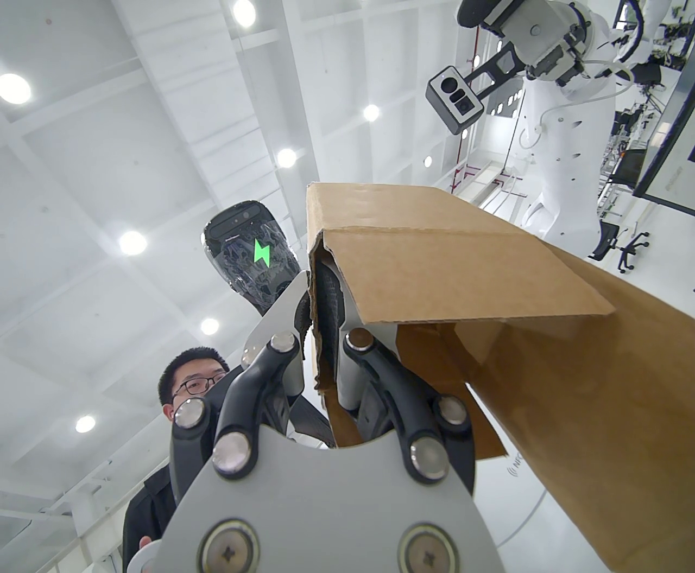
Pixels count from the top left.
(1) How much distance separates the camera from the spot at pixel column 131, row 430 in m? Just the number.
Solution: 3.57
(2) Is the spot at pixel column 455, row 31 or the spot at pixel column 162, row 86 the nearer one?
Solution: spot at pixel column 162, row 86
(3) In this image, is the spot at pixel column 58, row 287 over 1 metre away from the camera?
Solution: yes
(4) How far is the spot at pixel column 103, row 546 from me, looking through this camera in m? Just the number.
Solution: 3.38
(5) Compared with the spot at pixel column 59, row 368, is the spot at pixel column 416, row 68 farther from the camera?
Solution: yes
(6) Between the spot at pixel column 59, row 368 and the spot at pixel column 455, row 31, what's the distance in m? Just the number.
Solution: 7.33
